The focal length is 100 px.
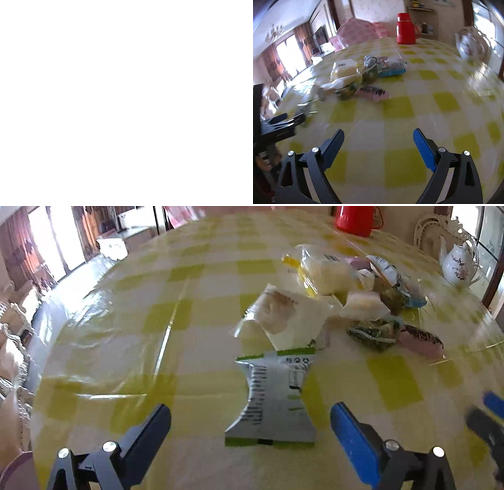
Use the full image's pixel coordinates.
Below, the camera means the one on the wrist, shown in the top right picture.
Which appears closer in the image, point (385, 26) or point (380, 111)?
point (380, 111)

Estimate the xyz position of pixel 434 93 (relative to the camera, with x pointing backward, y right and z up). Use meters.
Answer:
(-0.195, 0.129, 0.025)

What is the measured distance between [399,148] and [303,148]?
18.9cm

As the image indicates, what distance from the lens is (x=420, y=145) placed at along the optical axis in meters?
0.089

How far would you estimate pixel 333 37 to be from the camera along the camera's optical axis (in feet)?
2.954

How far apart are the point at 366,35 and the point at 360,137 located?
125.4 cm

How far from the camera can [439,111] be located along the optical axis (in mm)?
160

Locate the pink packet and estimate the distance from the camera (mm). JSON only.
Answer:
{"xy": [373, 93], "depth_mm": 194}

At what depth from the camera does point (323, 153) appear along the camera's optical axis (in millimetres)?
63

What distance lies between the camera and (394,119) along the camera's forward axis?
0.541 feet

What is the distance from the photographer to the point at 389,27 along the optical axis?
102.3 centimetres

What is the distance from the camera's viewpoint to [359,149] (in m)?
0.136

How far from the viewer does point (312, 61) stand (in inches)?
144.69

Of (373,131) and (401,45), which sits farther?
(401,45)

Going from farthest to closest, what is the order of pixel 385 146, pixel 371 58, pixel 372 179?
pixel 371 58 → pixel 385 146 → pixel 372 179

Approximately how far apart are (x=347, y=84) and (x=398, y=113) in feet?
0.443

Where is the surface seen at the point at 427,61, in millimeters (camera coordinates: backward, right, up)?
(-317, 191, 166)

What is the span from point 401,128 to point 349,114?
0.104 meters
